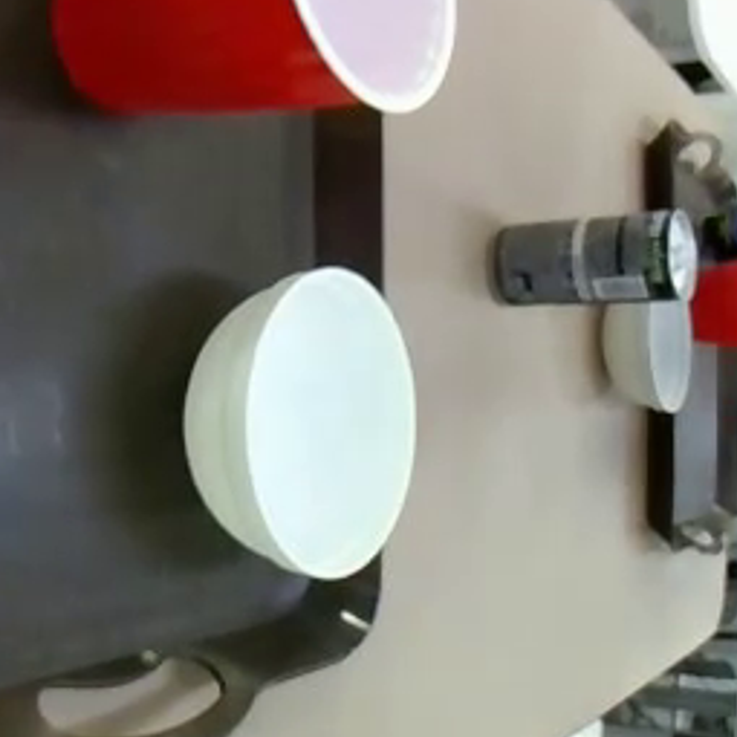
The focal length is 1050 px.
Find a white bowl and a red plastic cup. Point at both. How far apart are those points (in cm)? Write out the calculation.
White bowl: at (299, 417), depth ~ 35.9 cm
Red plastic cup: at (247, 4), depth ~ 25.9 cm
Difference in the image plane ~ 10.4 cm
Depth difference = 35.9 - 25.9 = 10.0 cm
Total distance = sqrt(difference in the image plane**2 + depth difference**2) = sqrt(10.4**2 + 10.0**2) = 14.4 cm
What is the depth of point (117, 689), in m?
0.365
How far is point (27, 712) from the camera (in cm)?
31.9
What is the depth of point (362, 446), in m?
0.395
